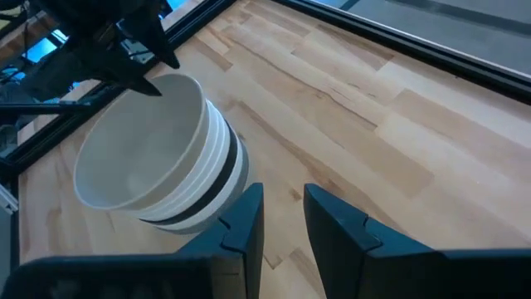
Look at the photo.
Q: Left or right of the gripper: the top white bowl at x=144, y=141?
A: The answer is left.
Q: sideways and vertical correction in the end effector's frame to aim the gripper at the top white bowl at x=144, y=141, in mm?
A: Move the gripper 165mm to the left and 58mm down.
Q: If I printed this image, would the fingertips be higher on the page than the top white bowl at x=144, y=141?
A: No.
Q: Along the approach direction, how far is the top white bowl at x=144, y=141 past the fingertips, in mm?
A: Close to 232mm.
